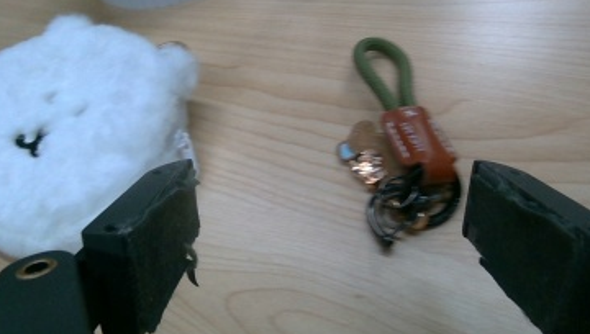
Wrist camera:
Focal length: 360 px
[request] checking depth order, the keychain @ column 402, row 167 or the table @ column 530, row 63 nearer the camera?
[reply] the keychain
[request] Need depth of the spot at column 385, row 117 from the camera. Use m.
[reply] 0.159 metres
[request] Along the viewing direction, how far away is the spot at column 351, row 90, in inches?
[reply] 7.8 inches
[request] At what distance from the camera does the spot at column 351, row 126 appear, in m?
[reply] 0.185 metres
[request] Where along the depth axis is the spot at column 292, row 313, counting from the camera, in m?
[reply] 0.143 metres
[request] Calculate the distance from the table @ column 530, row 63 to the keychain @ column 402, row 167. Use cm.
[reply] 10.0 centimetres
